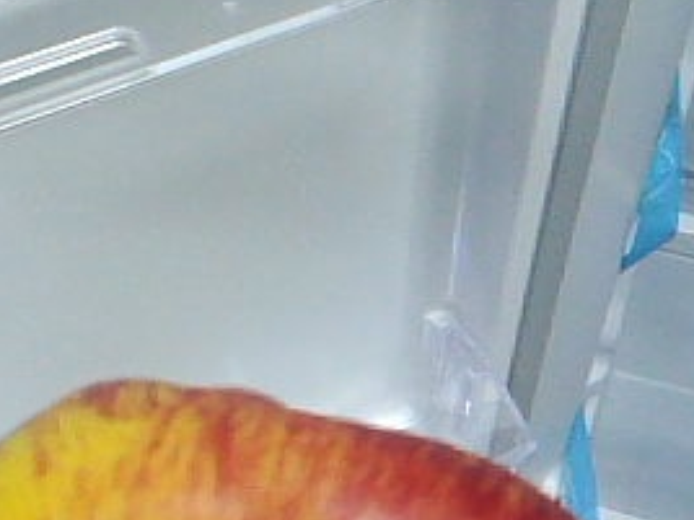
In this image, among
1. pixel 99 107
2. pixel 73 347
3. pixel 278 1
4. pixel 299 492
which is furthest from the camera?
pixel 73 347

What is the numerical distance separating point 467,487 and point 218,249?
1.483ft

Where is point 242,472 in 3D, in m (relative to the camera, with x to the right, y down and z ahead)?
(-0.008, 0.015, 0.092)

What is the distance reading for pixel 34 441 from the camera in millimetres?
97

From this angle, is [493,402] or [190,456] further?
[493,402]

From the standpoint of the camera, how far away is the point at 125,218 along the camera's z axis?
1.635ft

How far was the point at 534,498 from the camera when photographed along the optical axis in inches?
3.99

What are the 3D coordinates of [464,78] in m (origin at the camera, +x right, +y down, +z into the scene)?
(0.048, -0.074, 0.533)

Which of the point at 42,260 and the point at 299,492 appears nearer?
the point at 299,492

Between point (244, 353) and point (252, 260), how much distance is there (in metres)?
0.065

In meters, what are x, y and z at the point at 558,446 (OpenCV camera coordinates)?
(0.158, 0.142, 0.979)

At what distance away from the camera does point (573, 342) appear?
0.788 m

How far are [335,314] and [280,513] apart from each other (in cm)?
53.3

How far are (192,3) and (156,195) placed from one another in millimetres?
146

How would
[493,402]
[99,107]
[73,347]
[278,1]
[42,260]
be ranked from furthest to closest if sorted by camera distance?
[493,402]
[73,347]
[42,260]
[99,107]
[278,1]

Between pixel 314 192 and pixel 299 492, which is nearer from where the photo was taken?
pixel 299 492

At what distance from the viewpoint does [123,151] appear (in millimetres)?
472

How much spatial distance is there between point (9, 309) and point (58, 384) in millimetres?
64

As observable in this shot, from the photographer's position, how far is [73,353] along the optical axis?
1.766 ft

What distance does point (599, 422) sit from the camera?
1.407 metres

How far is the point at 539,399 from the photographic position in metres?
0.792

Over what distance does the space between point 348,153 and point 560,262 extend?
17.6cm

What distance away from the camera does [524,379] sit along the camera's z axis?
0.685 m
